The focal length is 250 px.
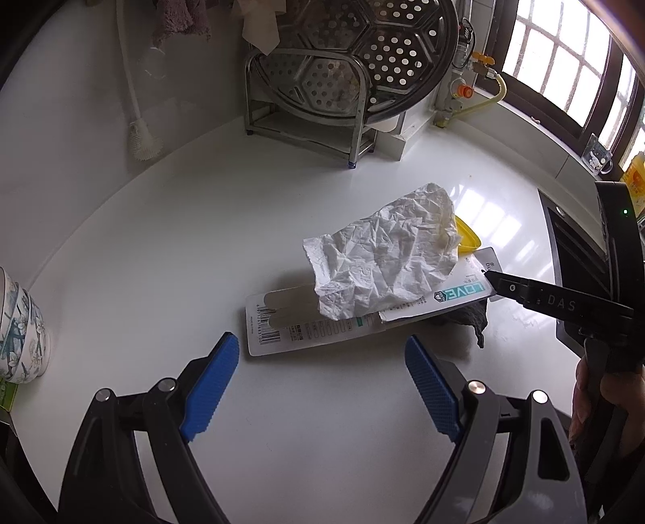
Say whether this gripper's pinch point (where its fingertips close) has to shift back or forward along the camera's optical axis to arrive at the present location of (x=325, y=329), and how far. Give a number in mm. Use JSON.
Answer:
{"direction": "forward", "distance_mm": 47}

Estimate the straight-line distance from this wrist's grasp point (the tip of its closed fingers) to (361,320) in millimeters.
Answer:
51

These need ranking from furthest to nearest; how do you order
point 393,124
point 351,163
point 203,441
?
point 351,163
point 393,124
point 203,441

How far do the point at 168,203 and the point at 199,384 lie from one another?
294 mm

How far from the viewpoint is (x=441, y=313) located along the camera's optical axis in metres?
0.173

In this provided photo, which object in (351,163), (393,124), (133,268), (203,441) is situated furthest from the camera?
(351,163)

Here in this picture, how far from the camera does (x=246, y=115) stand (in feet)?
1.180

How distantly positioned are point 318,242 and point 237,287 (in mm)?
86

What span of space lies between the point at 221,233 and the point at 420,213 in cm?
20.4

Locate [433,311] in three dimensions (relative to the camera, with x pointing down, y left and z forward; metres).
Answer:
(0.031, -0.083, 0.170)

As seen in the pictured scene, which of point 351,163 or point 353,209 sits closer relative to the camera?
point 353,209

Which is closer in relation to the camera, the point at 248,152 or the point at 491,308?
the point at 491,308

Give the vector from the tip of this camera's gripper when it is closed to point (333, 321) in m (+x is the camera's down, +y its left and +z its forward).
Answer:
(0.002, -0.008, 0.046)

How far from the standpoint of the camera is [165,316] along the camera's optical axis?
0.637 feet

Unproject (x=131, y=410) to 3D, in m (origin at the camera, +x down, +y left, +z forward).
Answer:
(0.050, 0.068, 0.057)

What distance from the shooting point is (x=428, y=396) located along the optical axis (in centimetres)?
8.2

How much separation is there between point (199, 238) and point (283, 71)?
274 millimetres

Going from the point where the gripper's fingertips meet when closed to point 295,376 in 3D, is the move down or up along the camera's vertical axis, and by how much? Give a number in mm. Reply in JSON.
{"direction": "down", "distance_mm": 48}

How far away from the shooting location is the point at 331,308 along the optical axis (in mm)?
159

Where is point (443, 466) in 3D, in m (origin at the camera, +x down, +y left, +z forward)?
(0.162, -0.099, 0.136)

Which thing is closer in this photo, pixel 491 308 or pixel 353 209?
pixel 491 308

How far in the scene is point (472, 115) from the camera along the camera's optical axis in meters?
0.454

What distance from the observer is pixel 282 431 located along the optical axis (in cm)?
15.3

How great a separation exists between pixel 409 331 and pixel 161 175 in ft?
1.238

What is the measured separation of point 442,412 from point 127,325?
26.0cm

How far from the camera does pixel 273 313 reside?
0.623 feet

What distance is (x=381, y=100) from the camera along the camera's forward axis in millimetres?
256
